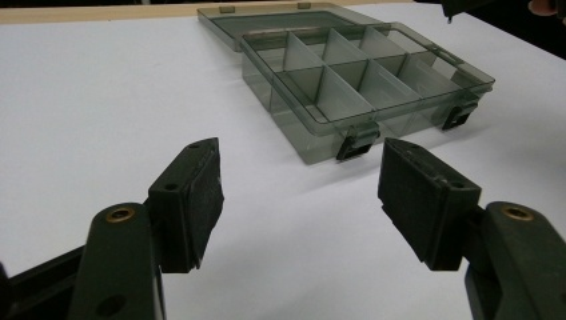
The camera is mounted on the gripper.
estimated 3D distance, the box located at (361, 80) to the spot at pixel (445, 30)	11.6 inches.
